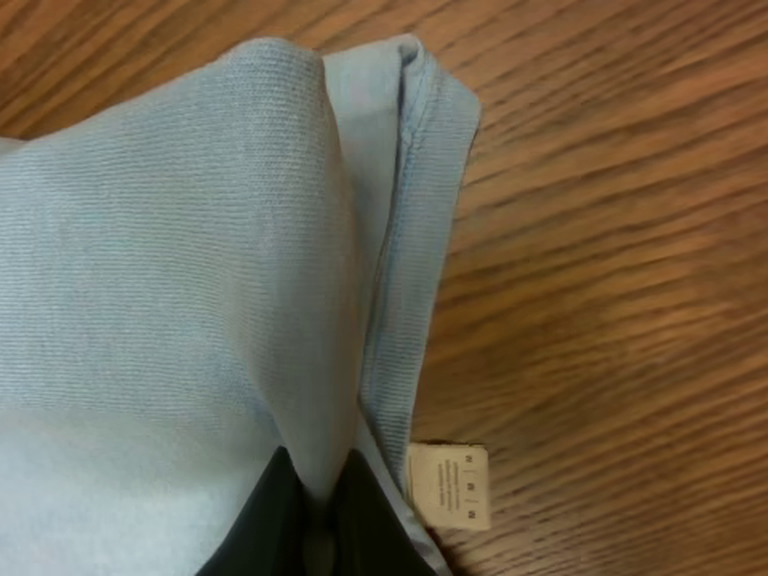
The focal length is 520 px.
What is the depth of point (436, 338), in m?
0.159
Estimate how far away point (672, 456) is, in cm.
14.7
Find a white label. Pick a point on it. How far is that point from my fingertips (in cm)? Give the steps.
Where the fingertips would meet: at (319, 476), depth: about 9.5 cm
White label: at (447, 466), depth: about 16.0 cm
Forward = object depth - fingertip depth = 16.0 - 9.5 = 6.5 cm
Right of the fingertips: about 3.9 cm
Down from the fingertips: about 2.1 cm
Distance = sqrt(forward^2 + right^2 + down^2) = sqrt(6.5^2 + 3.9^2 + 2.1^2) = 7.9 cm
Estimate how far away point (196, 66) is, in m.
0.172
